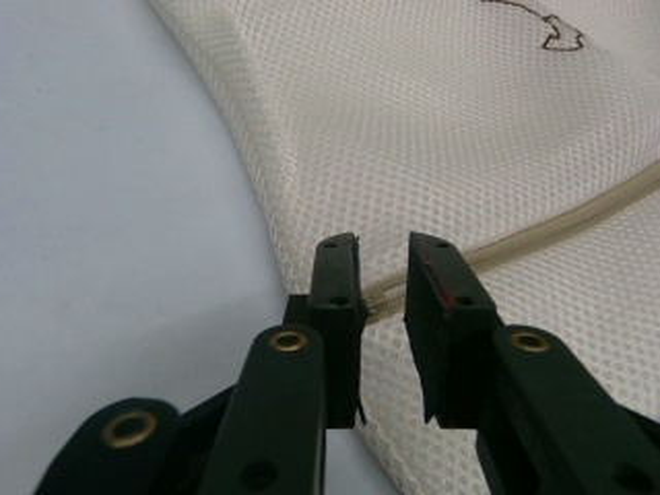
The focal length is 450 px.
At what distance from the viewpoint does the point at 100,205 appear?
17.1 cm

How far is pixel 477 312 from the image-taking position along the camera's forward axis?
3.00 inches

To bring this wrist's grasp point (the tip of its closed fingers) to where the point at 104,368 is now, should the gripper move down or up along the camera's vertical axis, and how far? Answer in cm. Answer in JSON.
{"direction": "down", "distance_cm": 3.0}

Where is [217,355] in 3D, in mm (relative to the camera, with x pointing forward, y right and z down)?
(148, -37, 36)

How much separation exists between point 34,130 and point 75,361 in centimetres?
10.3

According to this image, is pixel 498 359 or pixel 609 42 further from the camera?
pixel 609 42

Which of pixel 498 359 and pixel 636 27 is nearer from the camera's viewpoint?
pixel 498 359

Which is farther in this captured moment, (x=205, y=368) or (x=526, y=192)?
(x=526, y=192)

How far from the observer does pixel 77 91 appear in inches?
7.81

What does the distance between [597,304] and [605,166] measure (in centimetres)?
7.2

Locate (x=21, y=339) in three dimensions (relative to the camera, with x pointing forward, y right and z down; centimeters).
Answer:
(14.3, -9.8, 2.9)

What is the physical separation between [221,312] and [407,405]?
0.232 ft

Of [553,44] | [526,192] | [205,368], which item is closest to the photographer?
[205,368]

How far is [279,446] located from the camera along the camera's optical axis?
52mm

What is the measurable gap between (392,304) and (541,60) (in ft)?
0.57

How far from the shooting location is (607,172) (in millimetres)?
201

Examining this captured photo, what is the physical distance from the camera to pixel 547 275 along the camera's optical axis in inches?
6.78

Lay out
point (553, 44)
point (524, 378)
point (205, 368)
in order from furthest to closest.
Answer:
point (553, 44) → point (205, 368) → point (524, 378)

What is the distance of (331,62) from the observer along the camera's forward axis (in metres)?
0.21

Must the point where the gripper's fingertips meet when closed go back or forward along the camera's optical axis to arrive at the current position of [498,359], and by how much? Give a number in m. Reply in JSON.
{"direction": "back", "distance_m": 0.043}

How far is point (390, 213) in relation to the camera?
16.9cm

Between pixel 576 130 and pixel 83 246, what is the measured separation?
21.7 centimetres

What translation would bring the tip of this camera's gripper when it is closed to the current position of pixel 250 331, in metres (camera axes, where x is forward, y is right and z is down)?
(0.041, -0.039, 0.021)

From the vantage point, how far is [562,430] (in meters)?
0.05

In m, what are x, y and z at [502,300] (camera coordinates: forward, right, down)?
(0.164, 0.064, 0.019)

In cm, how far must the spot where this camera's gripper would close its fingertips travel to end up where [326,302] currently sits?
3.6

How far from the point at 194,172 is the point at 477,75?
0.15m
